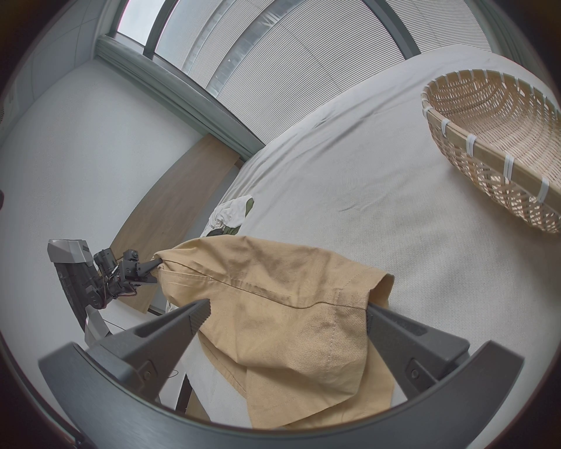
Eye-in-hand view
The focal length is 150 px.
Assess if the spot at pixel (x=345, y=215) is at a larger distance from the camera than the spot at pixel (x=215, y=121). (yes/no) No
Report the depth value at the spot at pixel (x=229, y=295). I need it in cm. 21.1 centimeters
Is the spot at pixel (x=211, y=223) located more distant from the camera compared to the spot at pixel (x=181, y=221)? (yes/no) No
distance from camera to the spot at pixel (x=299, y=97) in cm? 92.4 centimeters
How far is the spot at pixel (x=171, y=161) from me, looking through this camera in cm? 103.1 centimeters
